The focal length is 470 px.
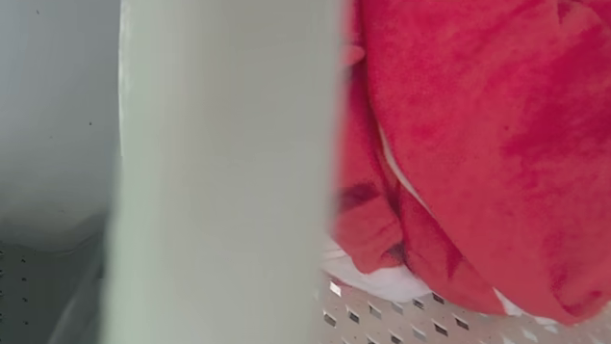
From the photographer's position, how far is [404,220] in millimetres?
215

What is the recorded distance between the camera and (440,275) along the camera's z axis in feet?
0.73

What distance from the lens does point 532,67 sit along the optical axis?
0.674 feet

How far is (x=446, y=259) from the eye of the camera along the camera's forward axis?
0.22 m

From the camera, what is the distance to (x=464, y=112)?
202mm

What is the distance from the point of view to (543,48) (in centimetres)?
20.4

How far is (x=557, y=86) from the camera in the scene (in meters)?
0.21

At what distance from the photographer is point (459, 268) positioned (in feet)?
0.73
